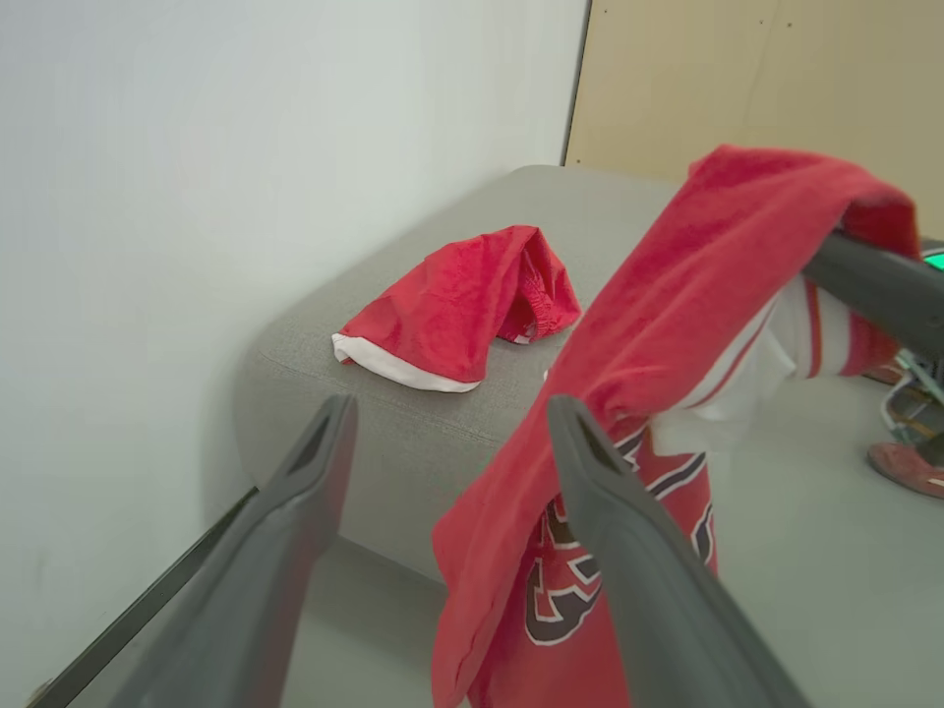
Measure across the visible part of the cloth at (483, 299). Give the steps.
True size ≈ 21.3 cm
Edges: (375, 371), (554, 254)
Size in pixels = √((554 - 375)² + (371 - 254)²) = 214 px
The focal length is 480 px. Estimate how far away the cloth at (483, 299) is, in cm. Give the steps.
Distance from the camera = focal length × true size / size in pixels = 480 × 21.3 / 214 = 47.8 cm
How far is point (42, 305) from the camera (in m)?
0.404
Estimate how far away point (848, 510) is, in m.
0.829
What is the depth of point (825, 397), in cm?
110.6
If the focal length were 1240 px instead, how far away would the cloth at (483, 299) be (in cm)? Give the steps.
Distance from the camera = focal length × true size / size in pixels = 1240 × 21.3 / 214 = 123.4 cm
